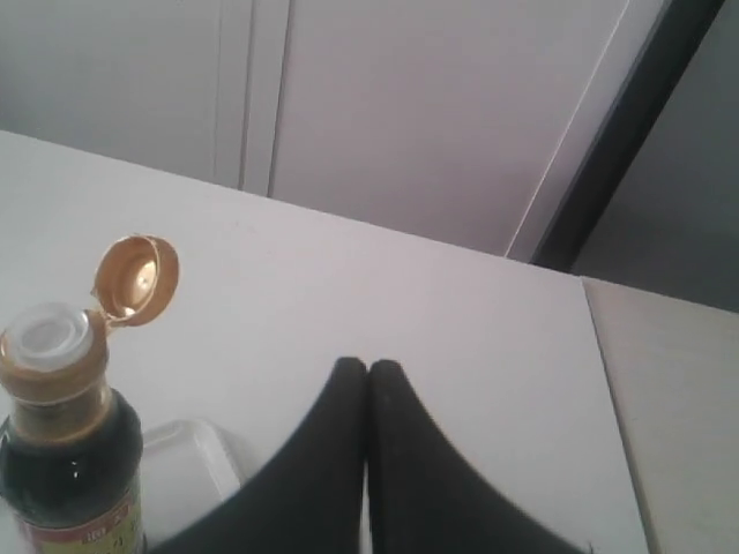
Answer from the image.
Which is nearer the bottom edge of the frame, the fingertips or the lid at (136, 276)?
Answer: the fingertips
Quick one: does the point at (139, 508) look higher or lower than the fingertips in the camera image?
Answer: lower
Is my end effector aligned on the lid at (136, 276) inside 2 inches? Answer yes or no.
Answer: no
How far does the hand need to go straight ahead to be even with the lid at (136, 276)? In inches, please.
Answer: 5.2 inches
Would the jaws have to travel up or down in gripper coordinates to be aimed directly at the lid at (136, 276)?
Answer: down
